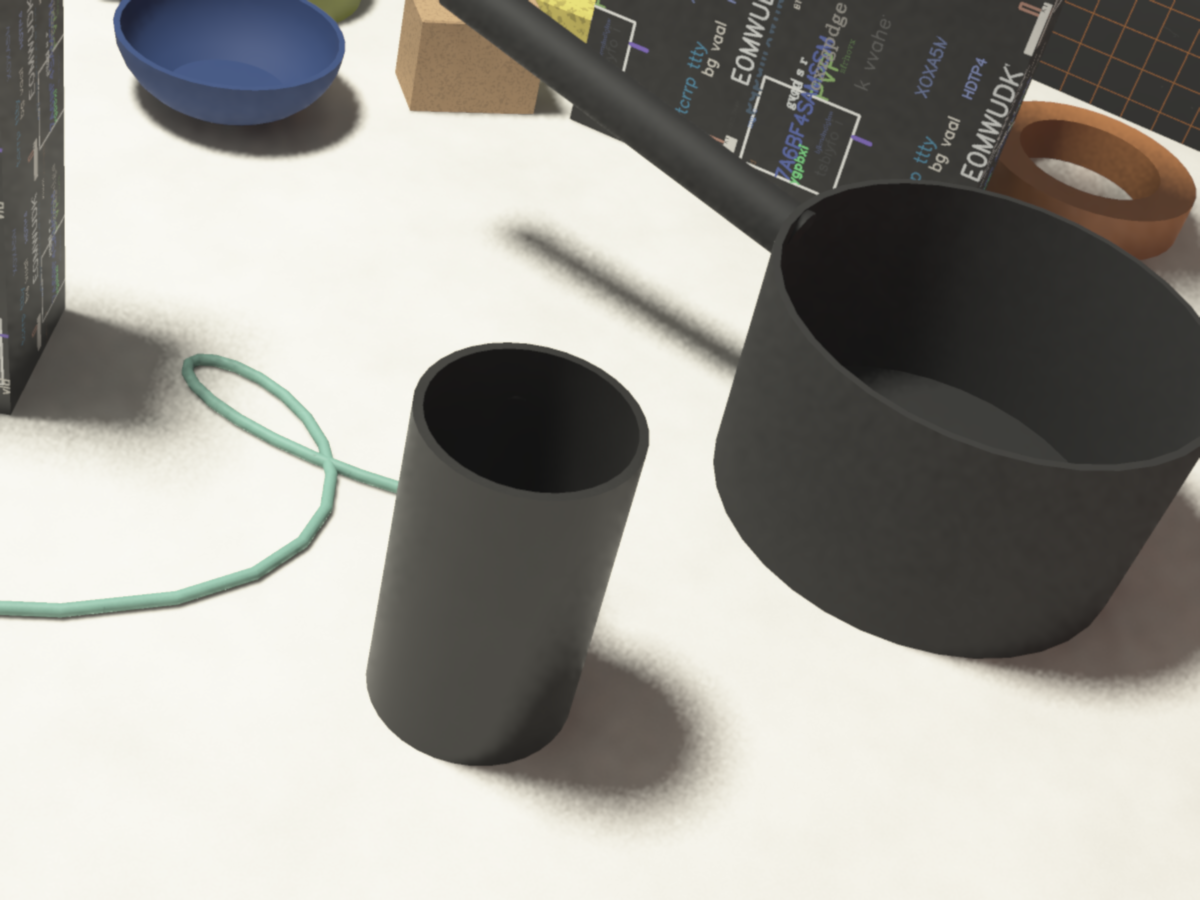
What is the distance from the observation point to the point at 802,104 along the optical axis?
76.1cm

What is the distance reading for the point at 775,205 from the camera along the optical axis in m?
0.614

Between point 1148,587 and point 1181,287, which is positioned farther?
point 1181,287

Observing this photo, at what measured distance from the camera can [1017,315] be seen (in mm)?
679

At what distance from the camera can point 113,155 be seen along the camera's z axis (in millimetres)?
716

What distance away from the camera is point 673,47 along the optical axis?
77.4cm

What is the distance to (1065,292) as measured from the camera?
26.08 inches

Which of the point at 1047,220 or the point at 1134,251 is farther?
the point at 1134,251

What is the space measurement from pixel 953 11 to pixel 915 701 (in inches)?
12.29

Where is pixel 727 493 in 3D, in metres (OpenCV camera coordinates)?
(0.048, 0.016, 0.620)

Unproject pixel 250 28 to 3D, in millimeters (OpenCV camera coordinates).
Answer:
(-169, -204, 793)

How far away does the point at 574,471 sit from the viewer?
50.6 cm

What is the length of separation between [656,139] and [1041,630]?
23.1cm

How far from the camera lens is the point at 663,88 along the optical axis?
788 mm

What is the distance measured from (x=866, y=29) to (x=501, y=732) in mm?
386

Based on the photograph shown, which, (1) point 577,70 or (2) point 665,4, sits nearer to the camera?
(1) point 577,70

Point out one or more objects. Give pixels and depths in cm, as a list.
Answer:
- bowl (230, 55): 78.9 cm

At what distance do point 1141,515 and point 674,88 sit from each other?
13.11 inches
